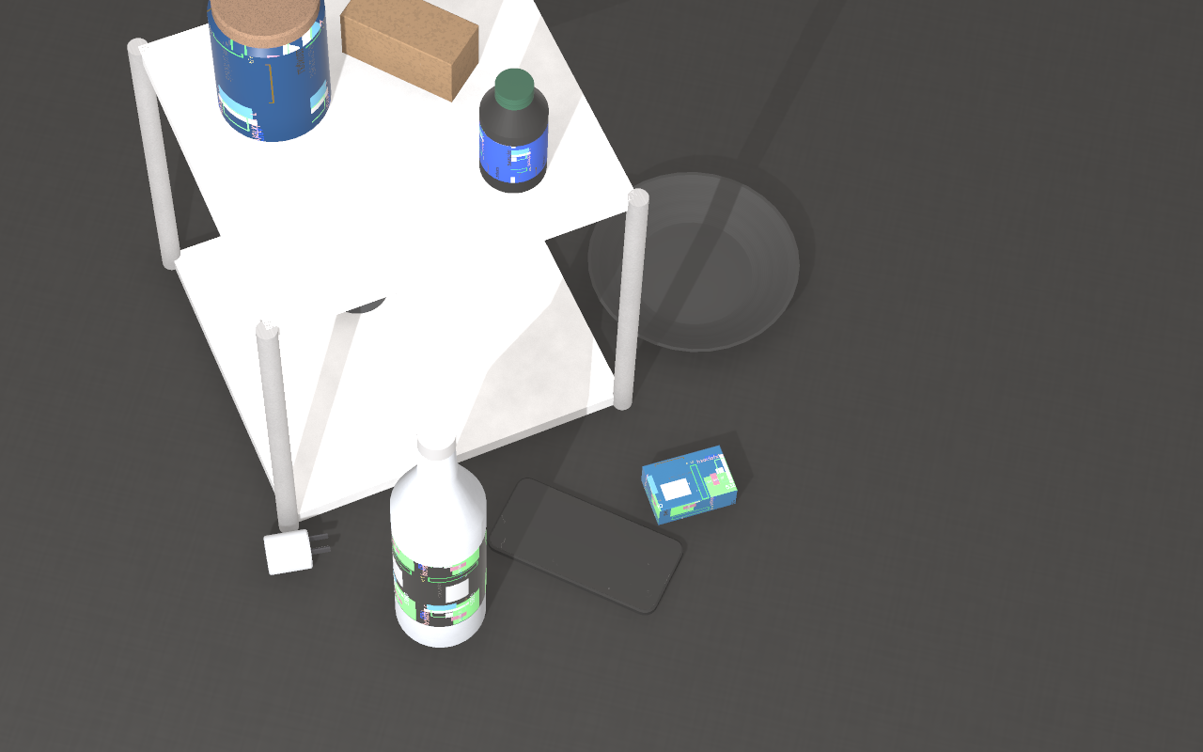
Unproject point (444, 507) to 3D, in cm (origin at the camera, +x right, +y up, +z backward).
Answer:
(-12.2, -10.2, -243.9)

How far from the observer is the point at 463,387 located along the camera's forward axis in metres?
2.732

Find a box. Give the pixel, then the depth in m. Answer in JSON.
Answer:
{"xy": [689, 484], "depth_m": 2.677}

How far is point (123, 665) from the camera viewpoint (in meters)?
2.605

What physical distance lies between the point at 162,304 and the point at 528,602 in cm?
43.4

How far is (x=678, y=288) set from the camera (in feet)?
9.191

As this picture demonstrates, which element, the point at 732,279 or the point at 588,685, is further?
the point at 732,279

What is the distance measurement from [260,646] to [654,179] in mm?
563

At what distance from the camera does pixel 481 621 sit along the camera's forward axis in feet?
8.633

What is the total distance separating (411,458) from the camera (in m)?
2.695

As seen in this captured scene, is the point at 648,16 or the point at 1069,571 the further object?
the point at 648,16

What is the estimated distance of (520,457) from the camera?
2715 millimetres

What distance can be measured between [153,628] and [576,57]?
686mm

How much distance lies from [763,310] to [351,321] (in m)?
0.363

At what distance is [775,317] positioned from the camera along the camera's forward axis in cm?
276.5

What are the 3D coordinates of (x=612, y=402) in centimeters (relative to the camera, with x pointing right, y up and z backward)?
(0.9, -2.3, -274.0)

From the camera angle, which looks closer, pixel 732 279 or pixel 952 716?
pixel 952 716

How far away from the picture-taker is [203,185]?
8.061 feet
